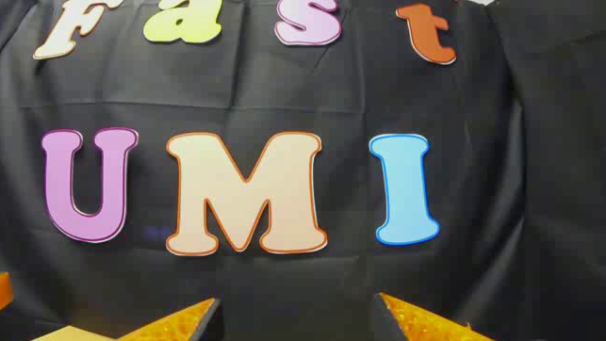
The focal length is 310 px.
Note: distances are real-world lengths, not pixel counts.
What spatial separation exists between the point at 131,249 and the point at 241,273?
0.862 ft

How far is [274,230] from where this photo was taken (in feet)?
2.069

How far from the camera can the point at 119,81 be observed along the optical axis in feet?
2.085

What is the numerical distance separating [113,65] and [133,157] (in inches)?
11.91

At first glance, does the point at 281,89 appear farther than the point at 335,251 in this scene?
Yes

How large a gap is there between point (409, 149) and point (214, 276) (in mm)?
571

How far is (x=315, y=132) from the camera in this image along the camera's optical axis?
27.60 inches

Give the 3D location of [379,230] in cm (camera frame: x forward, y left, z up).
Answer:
(66.1, -17.4, -15.5)

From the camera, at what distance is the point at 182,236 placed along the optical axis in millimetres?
596

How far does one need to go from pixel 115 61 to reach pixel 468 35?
3.843 feet

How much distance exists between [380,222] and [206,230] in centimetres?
38.7

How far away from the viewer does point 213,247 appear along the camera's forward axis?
1.976ft

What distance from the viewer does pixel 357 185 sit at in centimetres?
68.4

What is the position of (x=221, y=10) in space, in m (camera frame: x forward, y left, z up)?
(0.740, 0.238, 0.526)

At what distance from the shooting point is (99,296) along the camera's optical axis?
55.8 centimetres

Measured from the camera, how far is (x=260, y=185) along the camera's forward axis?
25.47 inches

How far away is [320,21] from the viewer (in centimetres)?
81.2

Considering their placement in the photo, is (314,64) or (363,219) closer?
(363,219)

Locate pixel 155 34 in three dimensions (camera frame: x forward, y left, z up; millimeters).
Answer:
(691, 415, 432)

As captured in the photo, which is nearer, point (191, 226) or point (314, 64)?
point (191, 226)

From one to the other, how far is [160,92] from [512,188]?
1.017m
